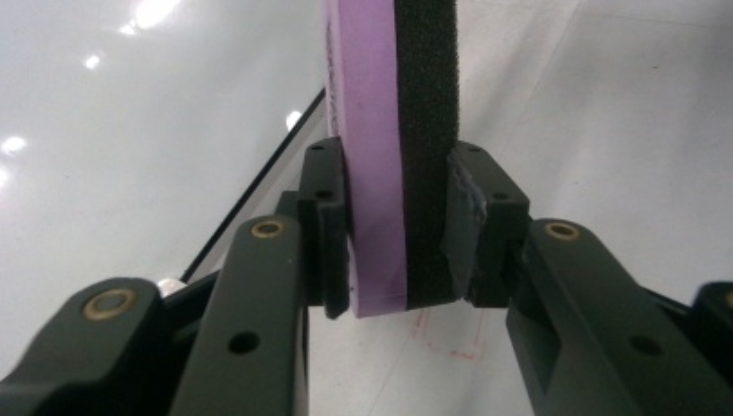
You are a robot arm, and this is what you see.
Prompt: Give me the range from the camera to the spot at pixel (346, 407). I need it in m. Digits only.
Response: 0.147

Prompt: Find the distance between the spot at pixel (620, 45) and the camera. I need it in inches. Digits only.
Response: 7.7

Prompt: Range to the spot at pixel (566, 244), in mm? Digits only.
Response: 75

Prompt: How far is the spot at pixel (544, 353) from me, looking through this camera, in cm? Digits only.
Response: 7.5

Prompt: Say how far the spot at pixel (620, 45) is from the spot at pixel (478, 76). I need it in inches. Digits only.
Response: 2.8

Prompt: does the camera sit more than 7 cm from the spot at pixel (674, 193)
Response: yes

